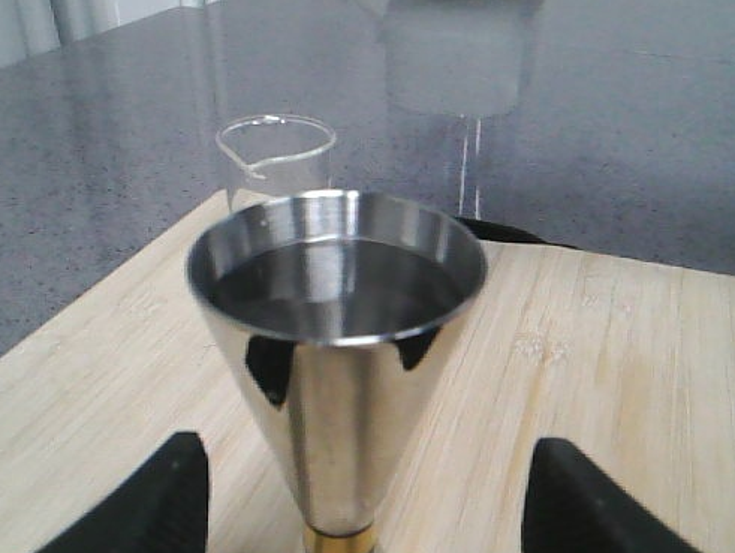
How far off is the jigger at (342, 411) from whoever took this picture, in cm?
About 11.0 cm
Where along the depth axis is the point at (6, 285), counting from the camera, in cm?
About 35.3 cm
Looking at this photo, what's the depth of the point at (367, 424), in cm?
About 11.5 cm
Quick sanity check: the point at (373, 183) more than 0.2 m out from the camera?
Yep
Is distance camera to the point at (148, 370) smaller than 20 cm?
Nope
